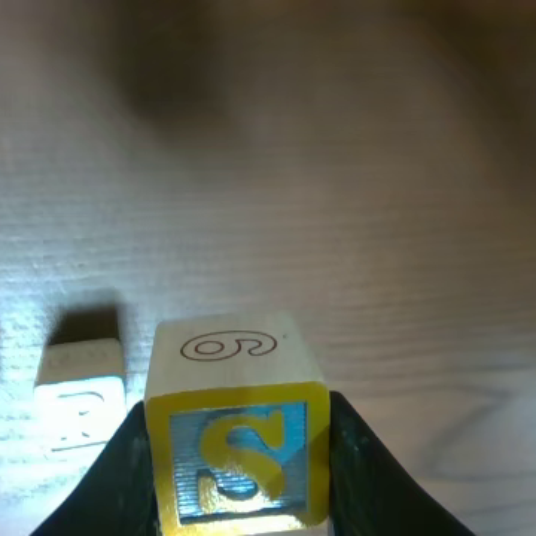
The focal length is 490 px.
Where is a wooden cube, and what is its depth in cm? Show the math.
Pixel: (235, 393)
Opposite edges: (147, 428), (327, 420)
Size in the image = √((327 - 147)² + (428 - 420)²) = 180 px
Physical size ≈ 2.9 cm
Distance = focal length · physical size / size in the image = 490 · 2.9 / 180 = 7.9 cm
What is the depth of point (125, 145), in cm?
17.0
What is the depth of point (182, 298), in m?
0.190
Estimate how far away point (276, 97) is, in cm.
17.8
